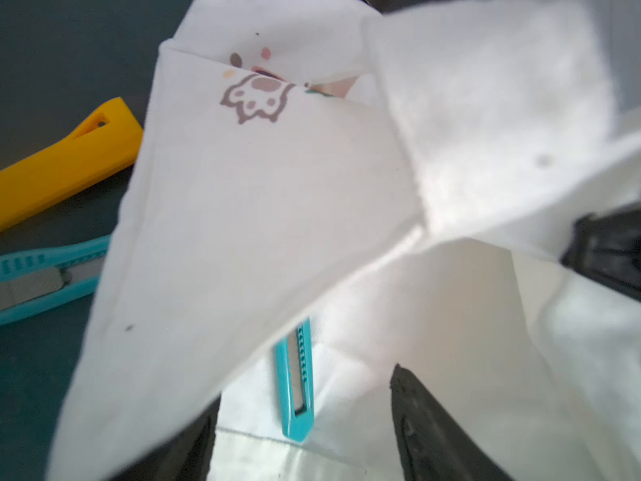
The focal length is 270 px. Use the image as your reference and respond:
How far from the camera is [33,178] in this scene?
5.60 inches

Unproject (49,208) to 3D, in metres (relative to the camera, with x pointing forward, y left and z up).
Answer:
(0.150, 0.160, 0.018)

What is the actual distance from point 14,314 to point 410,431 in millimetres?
197

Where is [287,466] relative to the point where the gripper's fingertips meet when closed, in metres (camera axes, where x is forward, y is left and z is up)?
(0.082, 0.018, -0.090)

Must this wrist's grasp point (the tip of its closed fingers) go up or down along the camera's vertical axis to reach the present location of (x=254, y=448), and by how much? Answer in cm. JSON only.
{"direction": "down", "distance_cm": 7.5}

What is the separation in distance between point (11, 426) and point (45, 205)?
11.1 cm

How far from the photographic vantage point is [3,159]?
0.146m

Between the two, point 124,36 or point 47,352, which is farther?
point 124,36

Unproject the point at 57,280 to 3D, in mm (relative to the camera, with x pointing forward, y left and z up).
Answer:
(143, 147, -21)

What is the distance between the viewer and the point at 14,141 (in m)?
0.149

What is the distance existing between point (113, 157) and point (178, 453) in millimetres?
161

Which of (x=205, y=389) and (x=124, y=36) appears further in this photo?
(x=124, y=36)

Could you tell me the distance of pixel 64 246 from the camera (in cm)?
15.1

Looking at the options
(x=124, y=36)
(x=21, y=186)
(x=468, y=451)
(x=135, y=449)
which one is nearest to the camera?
(x=468, y=451)

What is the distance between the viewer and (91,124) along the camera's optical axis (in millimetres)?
157

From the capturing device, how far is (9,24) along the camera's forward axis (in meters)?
0.155

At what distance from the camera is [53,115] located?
158mm

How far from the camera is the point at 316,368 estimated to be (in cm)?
18.9

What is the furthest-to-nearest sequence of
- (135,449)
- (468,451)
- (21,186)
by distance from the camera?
1. (21,186)
2. (135,449)
3. (468,451)

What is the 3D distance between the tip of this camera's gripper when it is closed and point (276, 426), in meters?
0.106

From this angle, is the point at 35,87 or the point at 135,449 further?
the point at 35,87

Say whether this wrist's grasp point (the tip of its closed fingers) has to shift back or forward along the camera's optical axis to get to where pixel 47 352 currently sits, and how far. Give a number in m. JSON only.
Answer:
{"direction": "forward", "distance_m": 0.048}

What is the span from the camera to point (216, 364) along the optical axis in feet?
0.369

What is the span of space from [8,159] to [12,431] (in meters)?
0.140

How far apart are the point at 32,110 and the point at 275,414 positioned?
23.2 centimetres

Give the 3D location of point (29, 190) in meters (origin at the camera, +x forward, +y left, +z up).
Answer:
(0.141, 0.161, 0.026)
